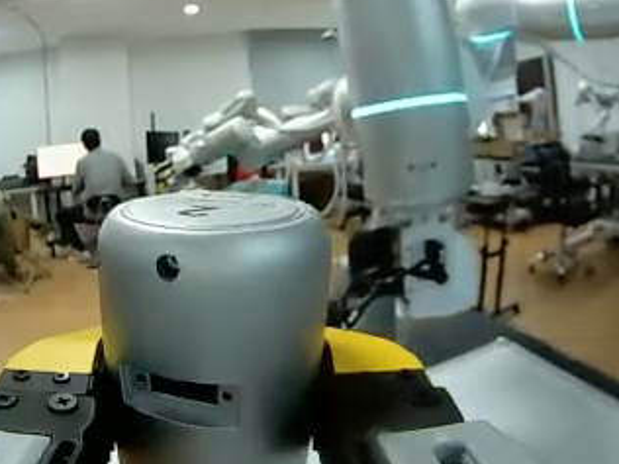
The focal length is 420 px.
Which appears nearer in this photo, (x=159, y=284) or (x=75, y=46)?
(x=159, y=284)

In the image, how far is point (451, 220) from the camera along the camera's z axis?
32.8 centimetres

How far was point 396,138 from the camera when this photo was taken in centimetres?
29.8

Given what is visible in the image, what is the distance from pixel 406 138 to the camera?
29.6cm

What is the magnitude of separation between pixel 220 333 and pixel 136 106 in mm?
4778

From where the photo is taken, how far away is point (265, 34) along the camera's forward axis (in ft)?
14.729

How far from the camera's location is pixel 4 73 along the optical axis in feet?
11.626

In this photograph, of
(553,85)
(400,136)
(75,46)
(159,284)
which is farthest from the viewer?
(553,85)

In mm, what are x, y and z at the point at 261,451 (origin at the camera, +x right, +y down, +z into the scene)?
(-8, 48, 81)

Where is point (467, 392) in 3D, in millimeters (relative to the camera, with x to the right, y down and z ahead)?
(215, 217, 497)

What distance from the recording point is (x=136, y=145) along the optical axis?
4273 millimetres

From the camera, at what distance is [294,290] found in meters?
0.079

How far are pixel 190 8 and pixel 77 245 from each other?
109.26 inches

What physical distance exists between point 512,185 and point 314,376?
235.7cm

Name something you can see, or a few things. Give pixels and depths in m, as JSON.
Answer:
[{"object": "probe", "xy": [212, 298], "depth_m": 0.071}]

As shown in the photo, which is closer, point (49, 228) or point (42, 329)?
point (42, 329)

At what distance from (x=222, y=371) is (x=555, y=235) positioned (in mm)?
4109

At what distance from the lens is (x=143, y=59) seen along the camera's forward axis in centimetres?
414.8
